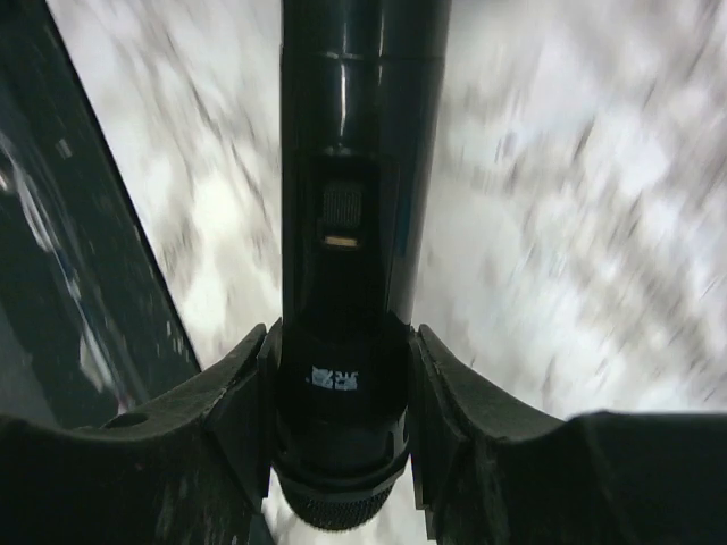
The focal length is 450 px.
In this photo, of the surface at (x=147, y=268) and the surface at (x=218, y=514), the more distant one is the surface at (x=147, y=268).
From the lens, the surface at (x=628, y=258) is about 20.7 cm away.
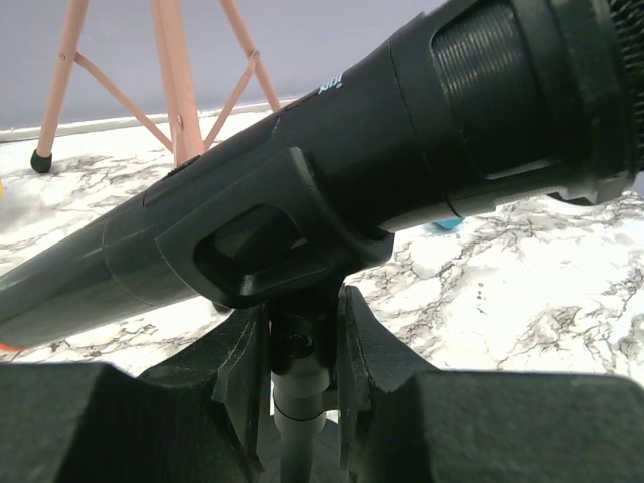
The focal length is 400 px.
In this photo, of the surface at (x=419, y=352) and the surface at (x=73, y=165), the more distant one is the surface at (x=73, y=165).
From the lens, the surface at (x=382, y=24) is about 68.1 cm away.
